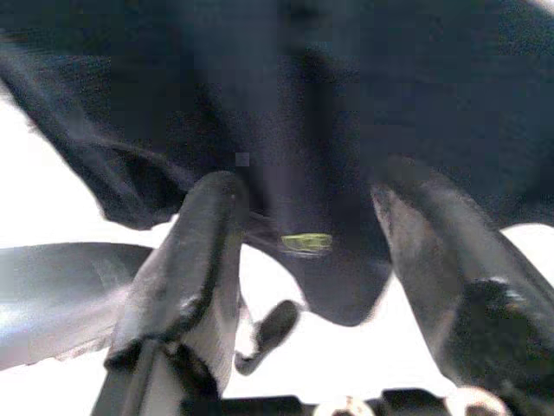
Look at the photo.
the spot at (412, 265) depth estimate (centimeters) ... 7.7
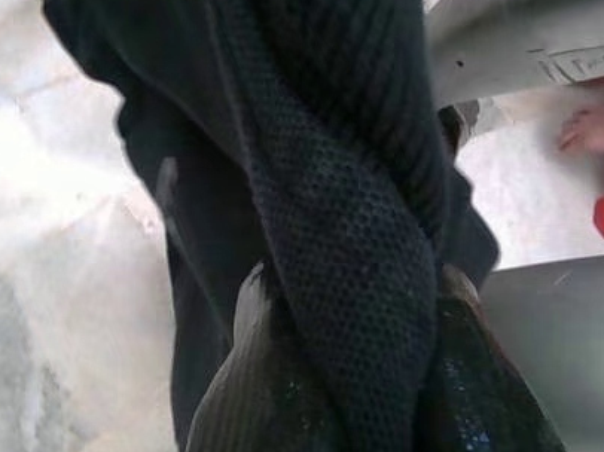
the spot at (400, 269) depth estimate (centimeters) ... 5.8
